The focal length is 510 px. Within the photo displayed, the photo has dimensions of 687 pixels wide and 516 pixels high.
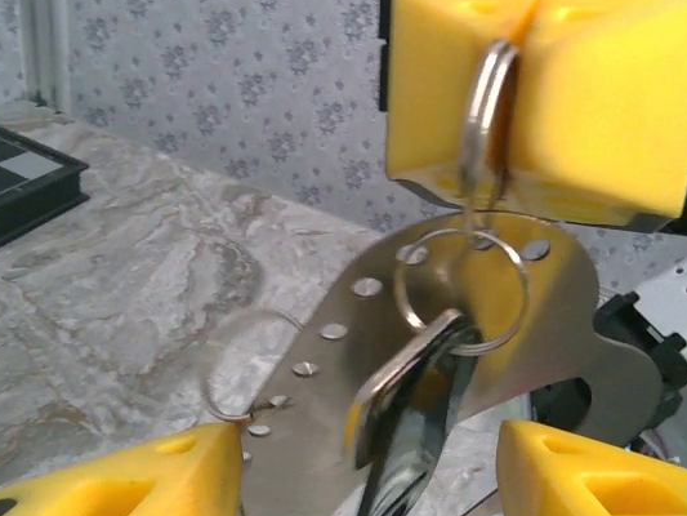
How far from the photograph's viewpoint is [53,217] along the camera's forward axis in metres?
0.524

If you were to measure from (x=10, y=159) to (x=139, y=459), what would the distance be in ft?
1.813

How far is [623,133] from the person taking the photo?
0.066 metres

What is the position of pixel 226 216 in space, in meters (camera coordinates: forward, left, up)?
(0.612, 0.140, 0.050)

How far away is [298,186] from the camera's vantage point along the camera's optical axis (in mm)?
762

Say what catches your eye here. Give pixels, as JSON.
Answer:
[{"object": "keyring", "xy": [490, 112]}, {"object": "riveted metal plate", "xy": [329, 377]}]

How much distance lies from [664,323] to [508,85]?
1.248 ft

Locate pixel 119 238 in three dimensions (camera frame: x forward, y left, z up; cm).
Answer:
(52.8, 23.1, 2.1)

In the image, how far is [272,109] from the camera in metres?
0.713

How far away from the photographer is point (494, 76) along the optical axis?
0.060 metres

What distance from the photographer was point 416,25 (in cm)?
7.5

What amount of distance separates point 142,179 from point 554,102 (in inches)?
24.91

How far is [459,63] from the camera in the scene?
68 mm

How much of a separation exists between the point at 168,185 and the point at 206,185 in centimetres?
4.8

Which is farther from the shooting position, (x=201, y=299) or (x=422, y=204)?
(x=422, y=204)

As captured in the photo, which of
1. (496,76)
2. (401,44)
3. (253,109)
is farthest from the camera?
(253,109)

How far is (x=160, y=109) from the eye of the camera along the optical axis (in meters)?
0.754

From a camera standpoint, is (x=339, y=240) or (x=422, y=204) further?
(x=422, y=204)
